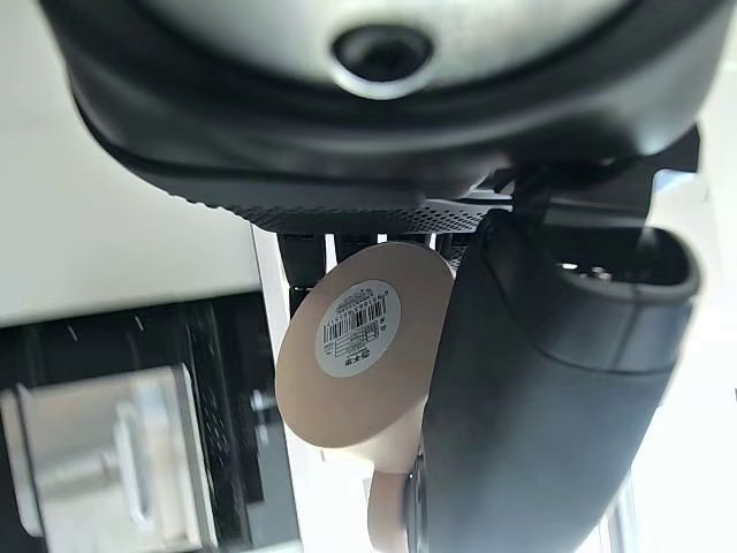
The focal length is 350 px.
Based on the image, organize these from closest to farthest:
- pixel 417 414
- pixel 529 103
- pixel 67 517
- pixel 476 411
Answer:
pixel 529 103
pixel 476 411
pixel 417 414
pixel 67 517

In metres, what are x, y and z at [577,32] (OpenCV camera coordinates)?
(0.022, -0.029, 0.040)

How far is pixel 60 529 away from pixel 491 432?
2.552ft

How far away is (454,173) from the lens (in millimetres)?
55

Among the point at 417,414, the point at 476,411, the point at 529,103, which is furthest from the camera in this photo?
the point at 417,414

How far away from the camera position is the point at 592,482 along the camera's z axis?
0.208ft

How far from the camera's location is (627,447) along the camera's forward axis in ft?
0.197

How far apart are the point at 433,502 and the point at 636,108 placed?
0.082 metres

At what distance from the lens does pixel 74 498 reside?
20.98 inches

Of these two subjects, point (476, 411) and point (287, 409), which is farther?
point (287, 409)

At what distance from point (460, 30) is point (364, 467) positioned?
0.101 m

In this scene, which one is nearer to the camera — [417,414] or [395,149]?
[395,149]

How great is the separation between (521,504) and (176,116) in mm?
87

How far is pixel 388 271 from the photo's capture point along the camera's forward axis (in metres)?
0.117

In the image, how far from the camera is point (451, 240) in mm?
141

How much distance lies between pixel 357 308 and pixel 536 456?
69mm

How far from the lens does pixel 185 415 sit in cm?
60.5

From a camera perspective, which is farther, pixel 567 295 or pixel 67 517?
pixel 67 517

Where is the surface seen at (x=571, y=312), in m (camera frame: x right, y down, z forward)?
(0.028, 0.003, 0.051)

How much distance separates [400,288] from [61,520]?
2.448 feet

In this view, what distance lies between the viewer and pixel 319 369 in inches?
4.45

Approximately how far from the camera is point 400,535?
95mm

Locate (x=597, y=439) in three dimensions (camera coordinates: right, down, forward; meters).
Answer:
(0.036, 0.026, 0.060)
